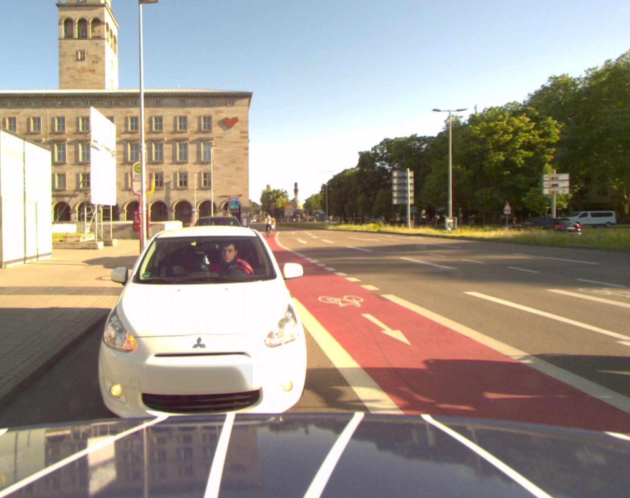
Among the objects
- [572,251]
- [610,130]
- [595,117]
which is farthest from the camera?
[595,117]

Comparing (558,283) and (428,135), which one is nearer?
(558,283)

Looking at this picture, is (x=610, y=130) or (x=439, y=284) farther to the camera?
(x=610, y=130)

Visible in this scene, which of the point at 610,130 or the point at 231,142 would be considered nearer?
the point at 231,142

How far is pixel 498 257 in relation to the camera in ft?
50.1

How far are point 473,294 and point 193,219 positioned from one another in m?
52.9

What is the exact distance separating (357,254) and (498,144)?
1955 inches

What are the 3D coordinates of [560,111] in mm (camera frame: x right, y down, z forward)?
(40067, -23681, 73911)

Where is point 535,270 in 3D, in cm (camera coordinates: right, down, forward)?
(573, 53, 1201)

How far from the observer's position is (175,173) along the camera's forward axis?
5196 centimetres

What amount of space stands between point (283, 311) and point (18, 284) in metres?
8.34

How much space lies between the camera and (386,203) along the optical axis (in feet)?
253

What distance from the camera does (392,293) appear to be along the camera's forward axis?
28.5 ft

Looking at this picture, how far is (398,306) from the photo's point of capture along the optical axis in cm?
746

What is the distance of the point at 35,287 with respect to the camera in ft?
25.6

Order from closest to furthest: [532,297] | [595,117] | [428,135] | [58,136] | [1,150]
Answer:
[532,297] → [1,150] → [58,136] → [595,117] → [428,135]

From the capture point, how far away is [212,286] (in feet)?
14.3

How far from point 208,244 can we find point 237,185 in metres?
52.2

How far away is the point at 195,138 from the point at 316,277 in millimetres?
48279

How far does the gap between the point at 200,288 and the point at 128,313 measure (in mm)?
974

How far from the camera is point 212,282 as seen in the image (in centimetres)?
434

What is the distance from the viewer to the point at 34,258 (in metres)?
11.4

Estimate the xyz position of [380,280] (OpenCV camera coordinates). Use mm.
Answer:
(1505, 773, 10312)
